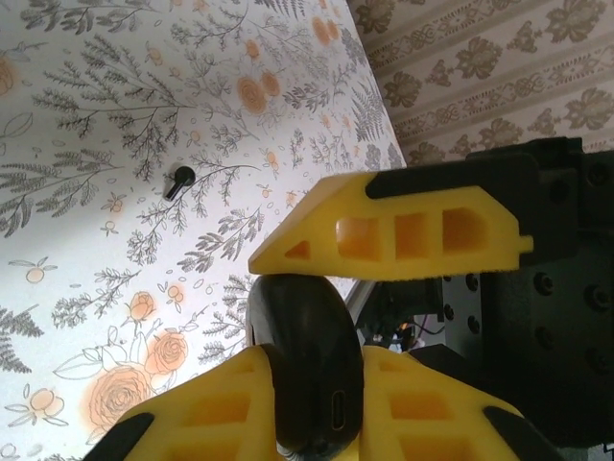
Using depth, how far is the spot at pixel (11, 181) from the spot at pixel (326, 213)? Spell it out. Twenty-one centimetres
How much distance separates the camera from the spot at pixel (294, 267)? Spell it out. Nine centimetres
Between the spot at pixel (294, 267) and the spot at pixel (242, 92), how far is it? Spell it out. Thirty-two centimetres
